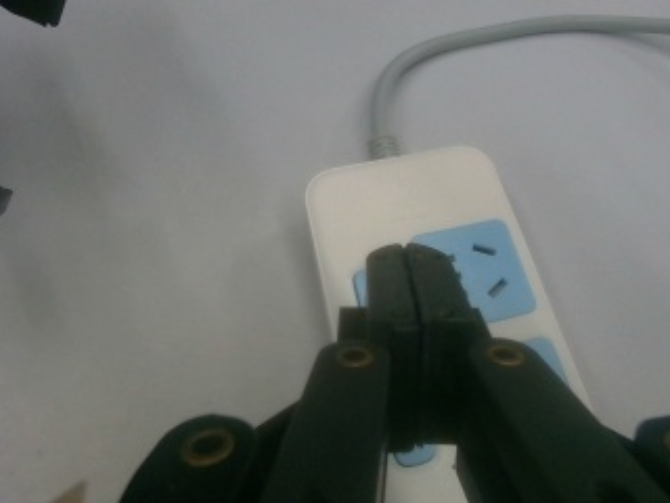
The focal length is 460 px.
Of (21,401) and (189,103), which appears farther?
(189,103)

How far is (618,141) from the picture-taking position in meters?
0.202

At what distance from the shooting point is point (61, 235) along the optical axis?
0.627 ft

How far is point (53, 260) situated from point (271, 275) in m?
0.087

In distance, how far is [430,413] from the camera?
0.080 meters

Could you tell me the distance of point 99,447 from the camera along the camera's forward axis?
6.27 inches

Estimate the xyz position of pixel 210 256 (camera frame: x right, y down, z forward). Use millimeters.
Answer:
(-50, 2, 186)

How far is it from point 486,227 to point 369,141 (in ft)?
0.246

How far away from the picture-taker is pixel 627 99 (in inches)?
8.32

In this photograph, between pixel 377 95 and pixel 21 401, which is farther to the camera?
pixel 377 95

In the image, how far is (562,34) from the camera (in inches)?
9.02

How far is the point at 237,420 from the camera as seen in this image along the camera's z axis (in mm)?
62

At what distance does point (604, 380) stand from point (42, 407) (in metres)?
0.201

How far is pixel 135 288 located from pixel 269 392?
2.65 inches

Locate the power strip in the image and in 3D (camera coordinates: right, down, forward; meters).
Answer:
(423, 221), at (0.031, -0.011, 0.156)

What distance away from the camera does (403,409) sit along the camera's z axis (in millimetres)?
80

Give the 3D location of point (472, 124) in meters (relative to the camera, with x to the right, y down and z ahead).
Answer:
(0.064, -0.059, 0.209)

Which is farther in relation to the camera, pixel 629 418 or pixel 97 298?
pixel 97 298
